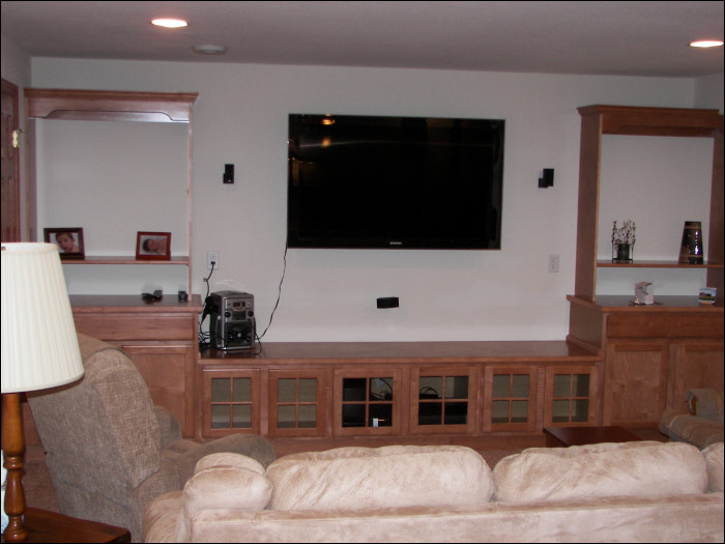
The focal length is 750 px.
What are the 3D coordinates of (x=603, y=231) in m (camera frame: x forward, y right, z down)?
(5.04, 1.62, -0.27)

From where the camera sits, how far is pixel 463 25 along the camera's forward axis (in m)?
3.38

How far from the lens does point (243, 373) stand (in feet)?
14.4

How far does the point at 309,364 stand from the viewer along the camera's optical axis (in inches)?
173

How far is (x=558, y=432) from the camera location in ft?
11.9

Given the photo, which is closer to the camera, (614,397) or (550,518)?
(550,518)

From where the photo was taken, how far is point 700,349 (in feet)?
15.4

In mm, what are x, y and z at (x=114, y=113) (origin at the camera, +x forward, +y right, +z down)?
(4477, -1478, -944)

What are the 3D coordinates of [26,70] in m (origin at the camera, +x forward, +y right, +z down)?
(4.34, -1.94, -1.16)

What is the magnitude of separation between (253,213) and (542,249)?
1.92 metres

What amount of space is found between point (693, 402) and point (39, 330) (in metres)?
3.06

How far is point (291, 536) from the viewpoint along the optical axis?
1.81 meters

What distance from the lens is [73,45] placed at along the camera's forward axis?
4078 mm

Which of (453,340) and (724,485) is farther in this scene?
(453,340)

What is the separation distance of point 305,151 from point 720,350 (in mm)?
2917

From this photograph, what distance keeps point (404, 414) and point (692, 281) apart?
2257 millimetres

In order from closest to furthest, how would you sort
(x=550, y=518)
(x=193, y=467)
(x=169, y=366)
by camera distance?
(x=550, y=518)
(x=193, y=467)
(x=169, y=366)

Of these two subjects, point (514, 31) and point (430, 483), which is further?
point (514, 31)

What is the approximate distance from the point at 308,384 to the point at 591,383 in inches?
68.8

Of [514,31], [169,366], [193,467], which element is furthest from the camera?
[169,366]

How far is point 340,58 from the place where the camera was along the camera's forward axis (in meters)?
4.39

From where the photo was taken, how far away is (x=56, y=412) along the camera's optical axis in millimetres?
2617

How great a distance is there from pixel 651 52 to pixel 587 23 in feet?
3.04
